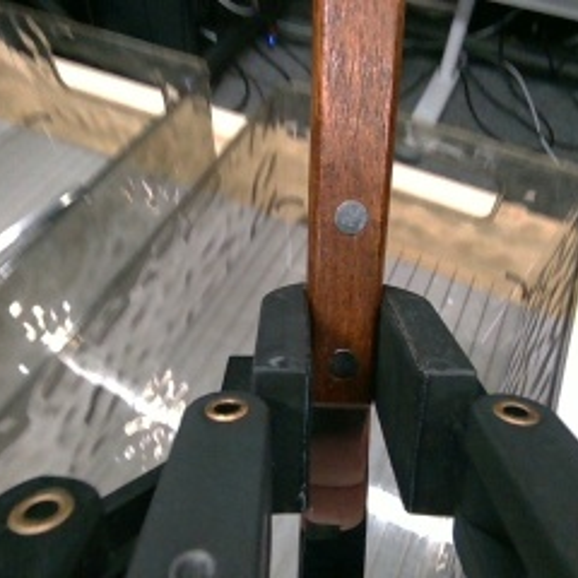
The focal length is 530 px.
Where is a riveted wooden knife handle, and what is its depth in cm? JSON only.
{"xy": [357, 25], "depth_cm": 8.1}
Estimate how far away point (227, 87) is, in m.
1.520
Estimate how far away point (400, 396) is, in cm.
8.0
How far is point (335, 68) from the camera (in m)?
0.083
